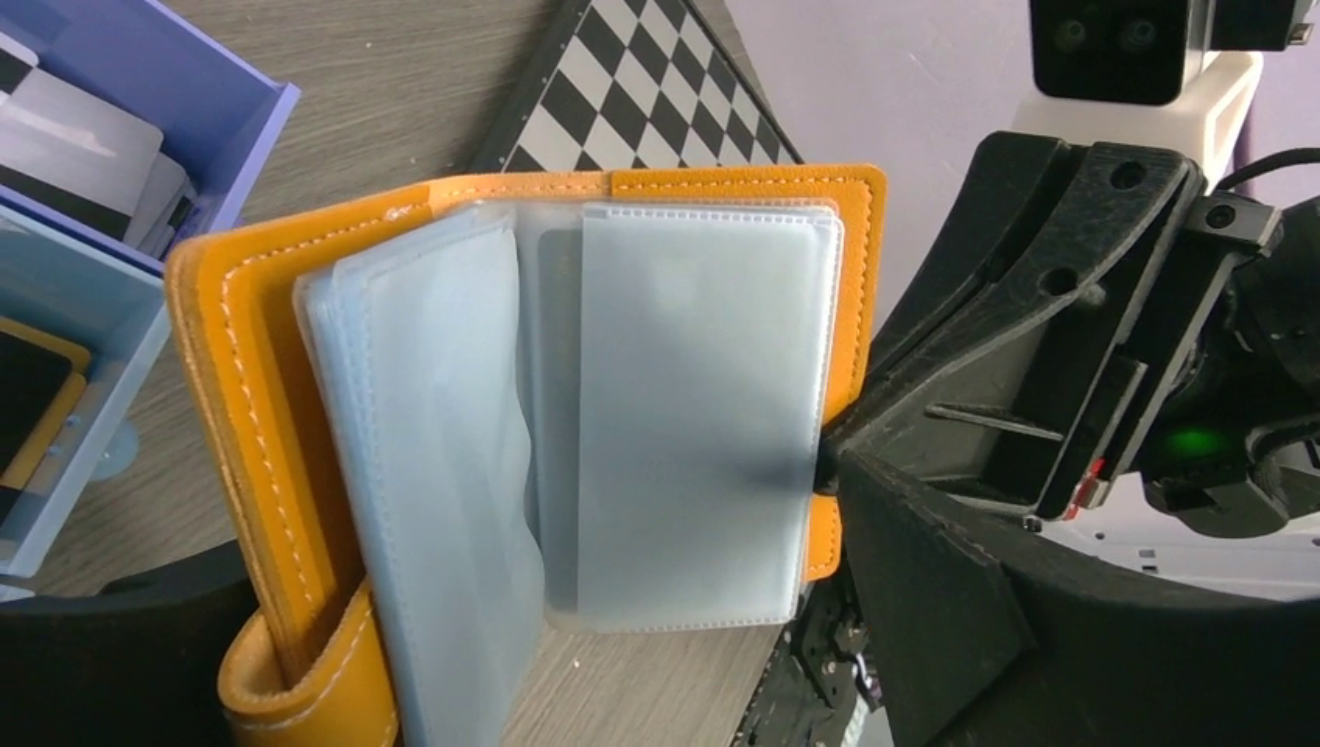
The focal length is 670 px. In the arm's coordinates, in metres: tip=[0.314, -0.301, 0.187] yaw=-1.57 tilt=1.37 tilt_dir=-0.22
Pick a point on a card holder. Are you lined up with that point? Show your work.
Card holder: at (249, 389)
Where the gripper would land if lowered vertically: (333, 536)
Error right in the picture ≈ -0.087 m
Error up in the picture ≈ -0.017 m (measured in the arm's xy plane; from this camera angle, the point appears above the landing spot)
Picture right, in the arm's axes = (cos(yaw), sin(yaw)) = (cos(-1.57), sin(-1.57)) = (0.001, -1.000)
Picture up, in the arm's axes = (-sin(yaw), cos(yaw)) = (1.000, 0.001)
Move = error right × picture right + error up × picture up = -0.087 × (0.001, -1.000) + (-0.017) × (1.000, 0.001) = (-0.017, 0.087) m
Goal = tip + move = (0.314, -0.301) + (-0.017, 0.087) = (0.297, -0.214) m
Distance to move = √((-0.017)² + 0.087²) = 0.089 m
Lined up (within 0.02 m)? 0.089 ≥ 0.02, so no
